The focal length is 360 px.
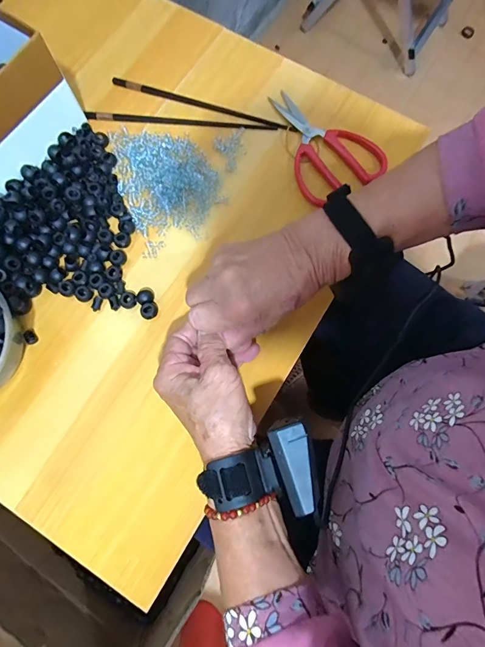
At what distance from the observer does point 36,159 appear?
0.407 m

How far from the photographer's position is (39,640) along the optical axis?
20.55 inches

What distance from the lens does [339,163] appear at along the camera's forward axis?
428mm

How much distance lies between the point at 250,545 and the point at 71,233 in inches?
13.34

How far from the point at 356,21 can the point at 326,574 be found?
1387mm

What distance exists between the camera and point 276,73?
0.458 metres

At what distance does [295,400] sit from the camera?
2.631 feet

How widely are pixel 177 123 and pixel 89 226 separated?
16.7cm

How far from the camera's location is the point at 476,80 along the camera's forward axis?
3.651 ft

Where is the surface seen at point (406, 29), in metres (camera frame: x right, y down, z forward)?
(0.470, -0.841, 1.026)

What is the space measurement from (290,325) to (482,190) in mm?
199

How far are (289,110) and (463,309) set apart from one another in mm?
327

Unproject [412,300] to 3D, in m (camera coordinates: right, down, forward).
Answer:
(0.214, -0.029, 0.449)

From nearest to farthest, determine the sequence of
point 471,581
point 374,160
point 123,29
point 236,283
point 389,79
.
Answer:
1. point 471,581
2. point 236,283
3. point 374,160
4. point 123,29
5. point 389,79

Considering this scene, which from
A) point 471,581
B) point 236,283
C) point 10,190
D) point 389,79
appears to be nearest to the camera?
point 471,581

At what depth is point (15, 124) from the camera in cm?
37.3

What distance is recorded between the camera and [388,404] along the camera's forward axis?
1.237ft

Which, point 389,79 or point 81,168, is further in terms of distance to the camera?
point 389,79

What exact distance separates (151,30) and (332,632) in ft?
2.262

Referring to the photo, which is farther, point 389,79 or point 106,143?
point 389,79

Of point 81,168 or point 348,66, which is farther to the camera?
point 348,66

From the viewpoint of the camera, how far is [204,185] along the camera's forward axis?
0.412 metres

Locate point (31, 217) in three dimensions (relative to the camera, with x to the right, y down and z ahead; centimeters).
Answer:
(-22.4, -11.2, 37.9)
